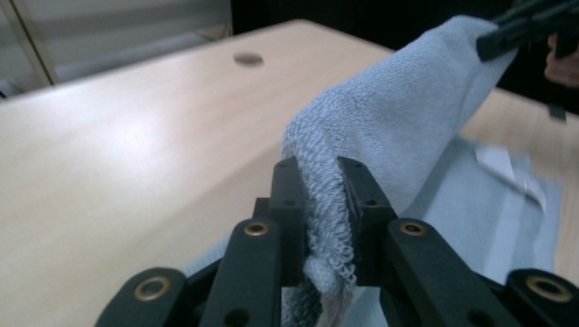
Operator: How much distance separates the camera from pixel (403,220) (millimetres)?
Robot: The camera is 76 millimetres from pixel (403,220).
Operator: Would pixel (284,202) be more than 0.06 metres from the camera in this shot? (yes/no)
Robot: Yes.
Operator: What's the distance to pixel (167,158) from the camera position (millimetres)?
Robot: About 297 millimetres.
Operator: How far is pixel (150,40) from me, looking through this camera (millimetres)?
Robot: Looks like 1500 millimetres.
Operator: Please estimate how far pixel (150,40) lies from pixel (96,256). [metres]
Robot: Around 1.57 metres, point to point.
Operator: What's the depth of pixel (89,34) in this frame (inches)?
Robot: Roughly 50 inches.
